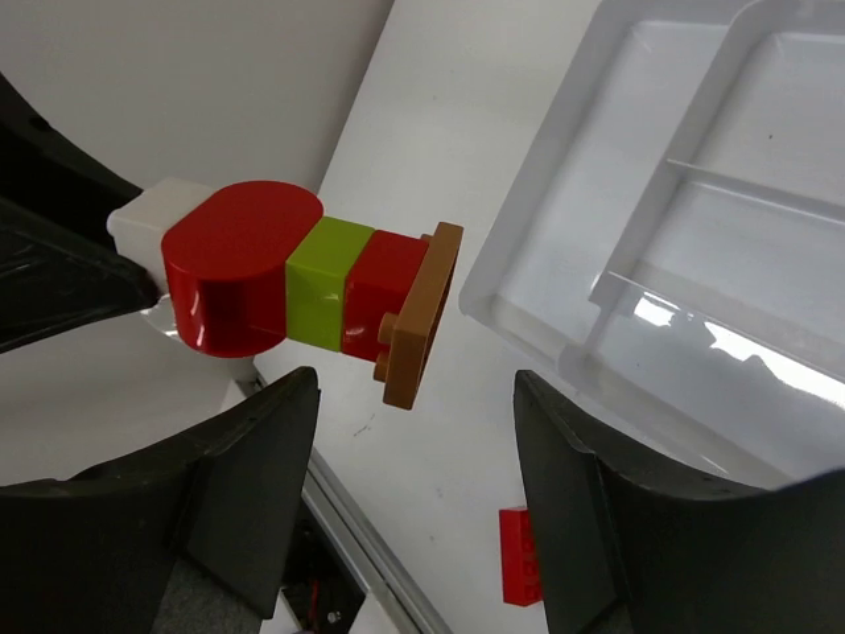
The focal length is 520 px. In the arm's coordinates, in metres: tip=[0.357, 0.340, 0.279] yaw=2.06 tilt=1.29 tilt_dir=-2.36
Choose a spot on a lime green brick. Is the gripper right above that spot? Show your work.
Lime green brick: at (318, 267)
Spot straight below the gripper: (413, 379)
Error right in the picture ≈ -0.018 m
Error up in the picture ≈ 0.032 m
Picture right, in the arm's axes = (cos(yaw), sin(yaw)) = (cos(2.06), sin(2.06)) = (-0.470, 0.883)
Picture up, in the arm's axes = (-sin(yaw), cos(yaw)) = (-0.883, -0.470)
Move = error right × picture right + error up × picture up = -0.018 × (-0.470, 0.883) + 0.032 × (-0.883, -0.470) = (-0.020, -0.031) m
Target = tip + move = (0.357, 0.340) + (-0.020, -0.031) = (0.337, 0.309) m
Length of the move = √((-0.020)² + (-0.031)²) = 0.037 m
Lined up (within 0.02 m)? 0.037 ≥ 0.02, so no
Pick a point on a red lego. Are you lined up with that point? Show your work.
Red lego: at (520, 571)
Spot straight below the gripper: (413, 379)
Error right in the picture ≈ -0.128 m (measured parallel to the ground, though from here the point appears right of the landing spot)
Error up in the picture ≈ -0.092 m
Picture right, in the arm's axes = (cos(yaw), sin(yaw)) = (cos(2.06), sin(2.06)) = (-0.470, 0.883)
Picture up, in the arm's axes = (-sin(yaw), cos(yaw)) = (-0.883, -0.470)
Move = error right × picture right + error up × picture up = -0.128 × (-0.470, 0.883) + (-0.092) × (-0.883, -0.470) = (0.141, -0.070) m
Target = tip + move = (0.357, 0.340) + (0.141, -0.070) = (0.498, 0.270) m
Length of the move = √(0.141² + (-0.070)²) = 0.157 m
Lined up (within 0.02 m)? 0.157 ≥ 0.02, so no
